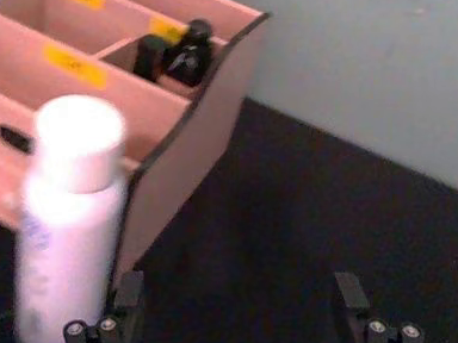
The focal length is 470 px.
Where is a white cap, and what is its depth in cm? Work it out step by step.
Pixel: (79, 128)
Edge pixels: (77, 192), (81, 96)
Span in pixels = √((81 - 77)² + (192 - 96)²) = 96 px
Real span ≈ 4.0 cm
Depth = focal length · real span / span in pixels = 470 · 4.0 / 96 = 19.6 cm
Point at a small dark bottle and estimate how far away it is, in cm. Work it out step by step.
Pixel: (187, 60)
Edge pixels: (177, 80), (206, 21)
Span in pixels = √((206 - 177)² + (80 - 21)²) = 66 px
Real span ≈ 4.2 cm
Depth = focal length · real span / span in pixels = 470 · 4.2 / 66 = 29.9 cm
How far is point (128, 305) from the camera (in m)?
0.145
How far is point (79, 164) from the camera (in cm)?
17.8
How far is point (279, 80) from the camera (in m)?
0.524
